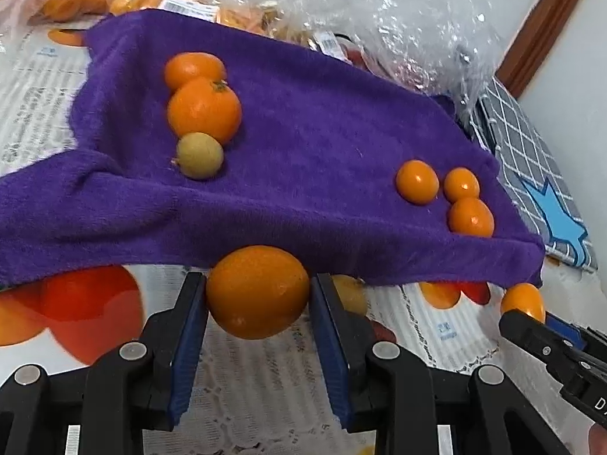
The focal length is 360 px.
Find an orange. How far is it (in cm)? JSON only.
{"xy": [258, 288], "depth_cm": 10.7}
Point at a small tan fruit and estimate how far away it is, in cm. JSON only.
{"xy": [200, 157], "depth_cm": 17.9}
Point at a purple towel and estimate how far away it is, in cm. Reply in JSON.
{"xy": [327, 133], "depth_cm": 28.1}
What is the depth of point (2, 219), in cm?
11.0
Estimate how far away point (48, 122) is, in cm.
18.5
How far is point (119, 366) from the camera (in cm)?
6.9
